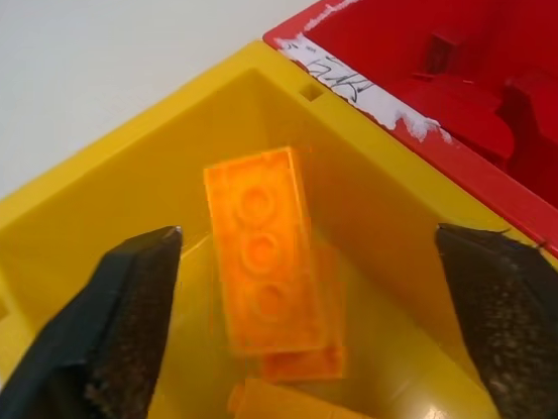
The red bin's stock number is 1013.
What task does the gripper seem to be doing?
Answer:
Picking up or dropping a toy brick
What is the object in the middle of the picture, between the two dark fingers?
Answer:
An orange toy brick
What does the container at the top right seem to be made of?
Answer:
Plastic
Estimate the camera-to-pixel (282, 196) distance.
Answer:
Roughly 12.6cm.
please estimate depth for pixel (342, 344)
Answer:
Roughly 12.8cm.
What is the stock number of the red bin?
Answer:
1013
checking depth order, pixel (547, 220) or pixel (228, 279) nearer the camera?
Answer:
Pixel (547, 220).
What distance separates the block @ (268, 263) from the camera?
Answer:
Roughly 12.3cm.
